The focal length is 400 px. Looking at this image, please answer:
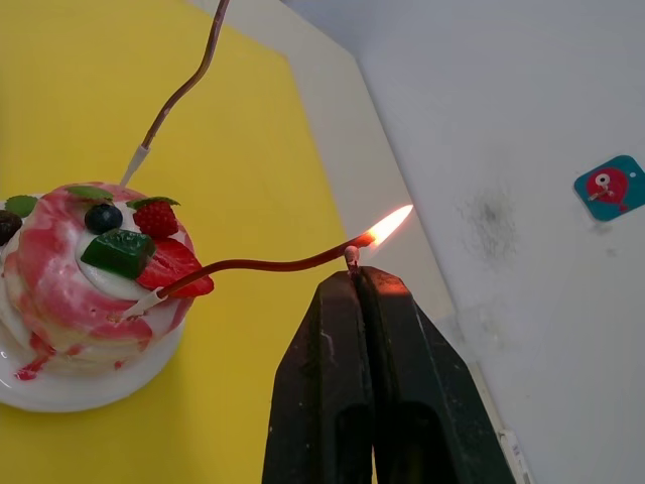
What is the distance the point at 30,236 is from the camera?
6.34 inches

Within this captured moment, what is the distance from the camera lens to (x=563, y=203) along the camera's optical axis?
1.943ft

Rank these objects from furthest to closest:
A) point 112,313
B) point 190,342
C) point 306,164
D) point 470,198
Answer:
point 470,198 > point 306,164 > point 190,342 > point 112,313

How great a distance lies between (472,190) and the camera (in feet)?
2.26

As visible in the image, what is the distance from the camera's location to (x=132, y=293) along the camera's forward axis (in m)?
0.17

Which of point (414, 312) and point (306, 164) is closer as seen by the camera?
point (414, 312)

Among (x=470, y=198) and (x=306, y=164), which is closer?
(x=306, y=164)

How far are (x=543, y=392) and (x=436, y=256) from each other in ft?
0.88

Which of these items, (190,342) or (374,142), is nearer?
(190,342)

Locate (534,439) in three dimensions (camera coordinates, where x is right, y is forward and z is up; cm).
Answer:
(31.9, 57.1, -28.6)

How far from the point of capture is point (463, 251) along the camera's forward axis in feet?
2.23

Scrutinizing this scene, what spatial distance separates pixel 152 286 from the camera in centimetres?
17.3

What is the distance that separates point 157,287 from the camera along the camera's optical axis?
0.17 meters

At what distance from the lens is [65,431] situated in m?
0.19

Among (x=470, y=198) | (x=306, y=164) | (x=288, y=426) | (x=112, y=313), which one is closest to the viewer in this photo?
(x=288, y=426)

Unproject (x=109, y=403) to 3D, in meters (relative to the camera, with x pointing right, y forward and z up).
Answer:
(-0.113, 0.211, -0.086)

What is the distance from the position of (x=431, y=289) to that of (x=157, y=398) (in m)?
0.49

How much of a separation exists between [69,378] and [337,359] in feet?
0.61

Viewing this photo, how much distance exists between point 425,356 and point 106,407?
208 mm

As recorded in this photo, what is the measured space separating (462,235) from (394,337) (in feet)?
2.17

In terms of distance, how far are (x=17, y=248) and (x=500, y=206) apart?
65.5cm

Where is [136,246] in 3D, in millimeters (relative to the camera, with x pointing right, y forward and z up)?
(-77, 167, -1)

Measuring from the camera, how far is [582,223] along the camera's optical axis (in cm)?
57.2
